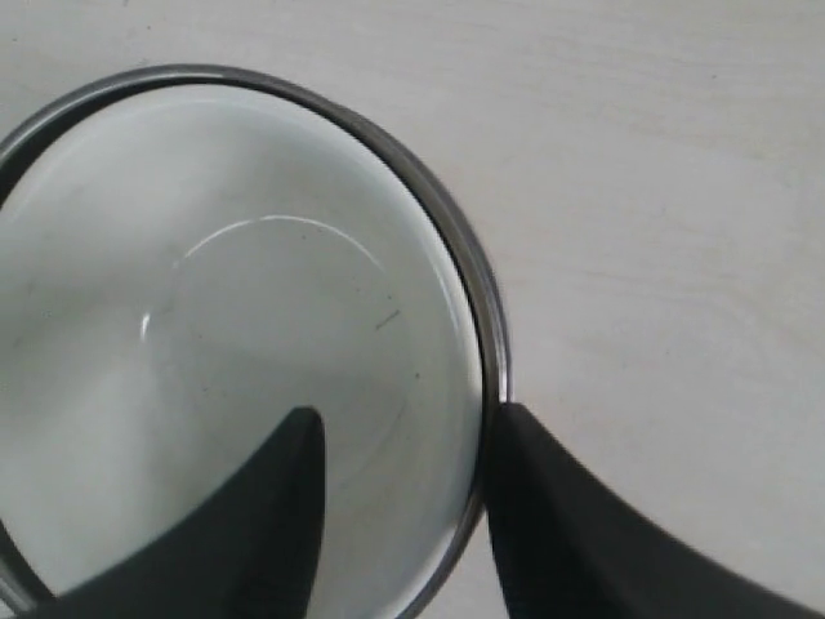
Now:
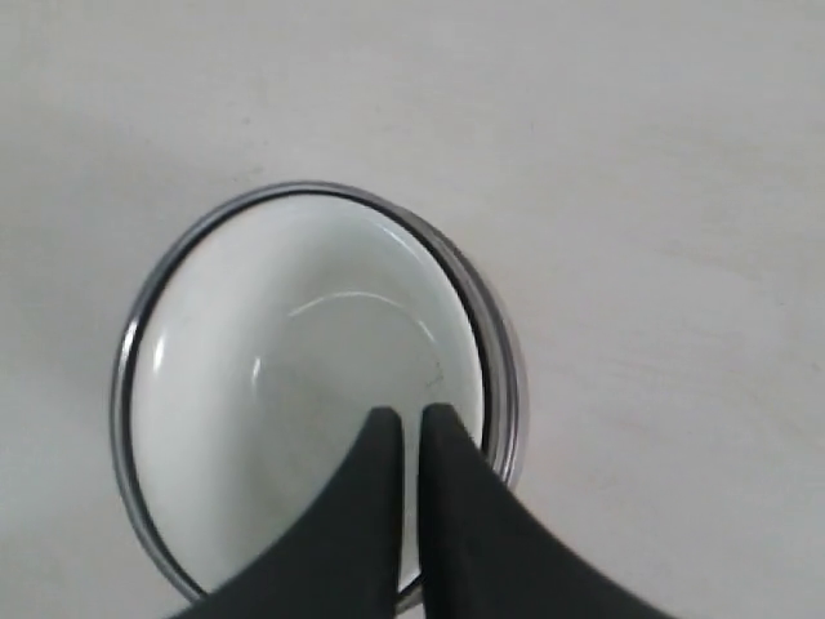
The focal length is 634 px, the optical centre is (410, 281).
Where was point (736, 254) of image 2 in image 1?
[729, 121]
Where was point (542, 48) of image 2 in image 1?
out of view
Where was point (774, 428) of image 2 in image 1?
[772, 340]
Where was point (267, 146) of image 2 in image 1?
[144, 22]
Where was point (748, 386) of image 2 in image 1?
[741, 289]
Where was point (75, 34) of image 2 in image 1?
out of view
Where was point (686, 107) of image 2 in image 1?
out of view
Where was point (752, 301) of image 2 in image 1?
[748, 180]
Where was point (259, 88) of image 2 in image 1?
out of view
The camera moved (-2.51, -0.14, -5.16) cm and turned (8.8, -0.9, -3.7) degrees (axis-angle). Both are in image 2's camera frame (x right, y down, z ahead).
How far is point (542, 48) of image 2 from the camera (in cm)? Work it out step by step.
In image 1: out of view, so can't triangulate
Depth by eye ≈ 28.0 cm
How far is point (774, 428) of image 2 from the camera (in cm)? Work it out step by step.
In image 1: (772, 340)
Lens distortion: small
Corrected for the turn = (772, 340) rotated by (-8.8, 0.9, 3.7) degrees = (788, 466)
Shift in y = 466 − 428 = 38 px
Pixels from centre = 466 − 281 = 185 px
Depth = (focal length × move down − pixels from centre × move ahead) / shift = (634 × (-0.14) − 185 × (-5.16)) / 38 = (-88.76 − (-954.6)) / 38 = 865.84 / 38 = 22.8 cm
